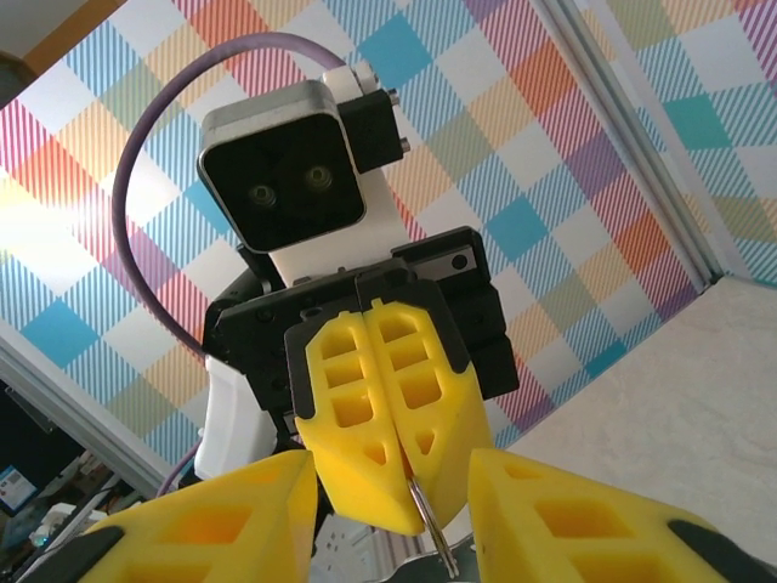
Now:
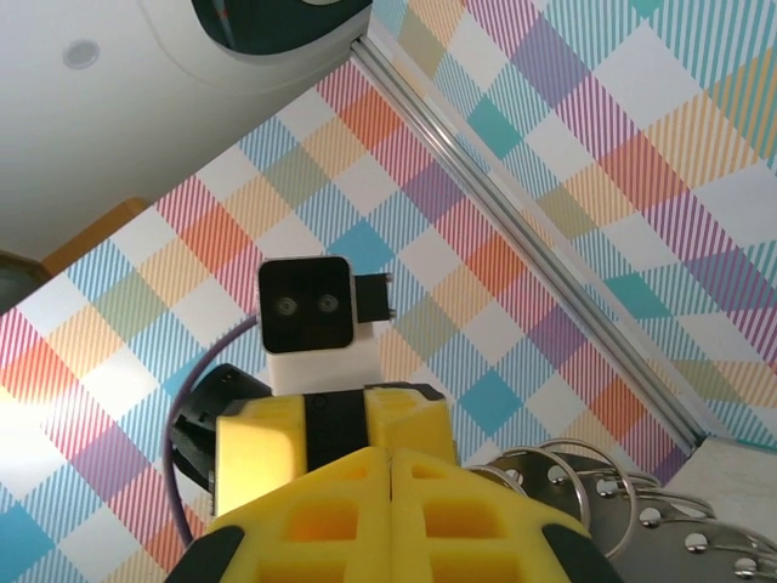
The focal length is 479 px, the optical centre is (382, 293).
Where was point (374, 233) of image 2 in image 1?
[411, 32]
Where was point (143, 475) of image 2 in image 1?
[174, 280]
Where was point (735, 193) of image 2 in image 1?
out of view
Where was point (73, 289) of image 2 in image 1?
[76, 82]
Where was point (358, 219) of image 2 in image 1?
[394, 12]
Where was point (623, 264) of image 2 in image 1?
[693, 83]
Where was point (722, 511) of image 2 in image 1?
[724, 341]
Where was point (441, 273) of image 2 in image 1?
[482, 85]
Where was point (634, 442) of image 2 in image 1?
[650, 277]
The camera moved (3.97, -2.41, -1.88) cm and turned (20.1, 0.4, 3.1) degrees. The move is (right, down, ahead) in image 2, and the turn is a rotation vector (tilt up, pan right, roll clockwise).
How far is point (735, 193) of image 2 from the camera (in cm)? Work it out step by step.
Same point in image 1: out of view, so can't triangulate
Depth ≈ 49.9 cm
